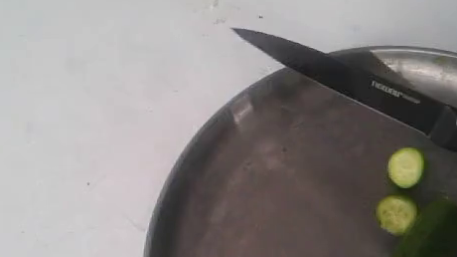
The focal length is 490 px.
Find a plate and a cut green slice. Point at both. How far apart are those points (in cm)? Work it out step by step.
Plate: pixel (272, 191), depth: about 27.2 cm
Cut green slice: pixel (405, 167), depth: about 26.3 cm
Difference in the image plane: about 7.2 cm
Depth difference = 27.2 - 26.3 = 0.9 cm
Total distance = sqrt(difference in the image plane^2 + depth difference^2) = sqrt(7.2^2 + 0.9^2) = 7.3 cm
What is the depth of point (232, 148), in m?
0.285
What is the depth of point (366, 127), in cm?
28.9
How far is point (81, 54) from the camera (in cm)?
32.9
